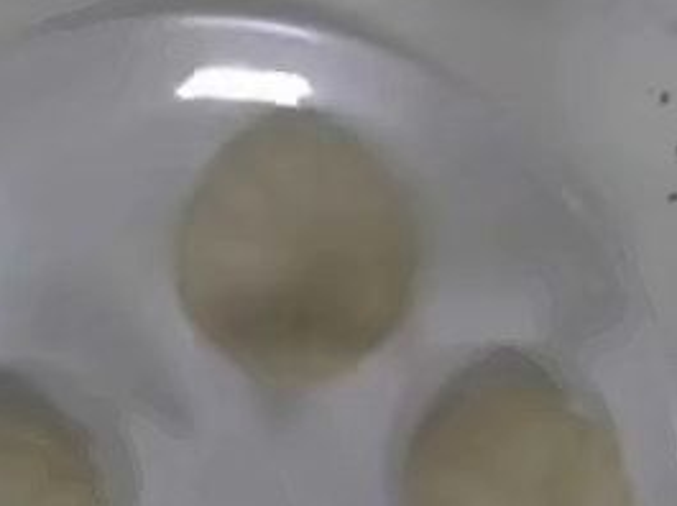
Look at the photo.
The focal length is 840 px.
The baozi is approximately 0.084 m in width.
